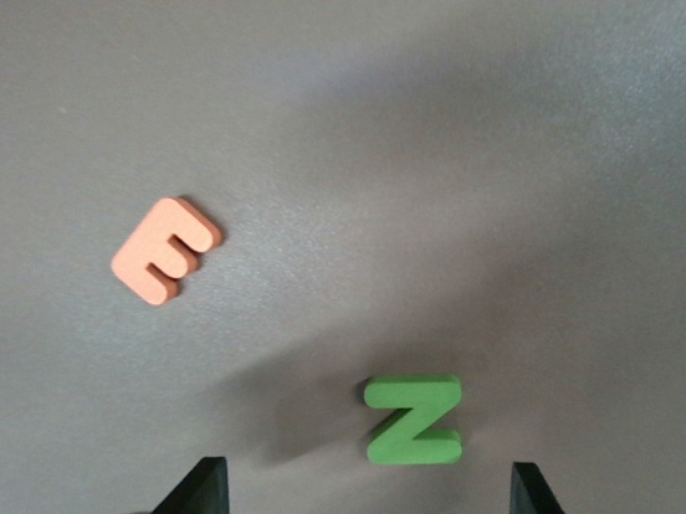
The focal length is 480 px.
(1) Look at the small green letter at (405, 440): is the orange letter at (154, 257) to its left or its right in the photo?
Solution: left
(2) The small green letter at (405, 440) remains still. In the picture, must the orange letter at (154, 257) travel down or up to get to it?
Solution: down
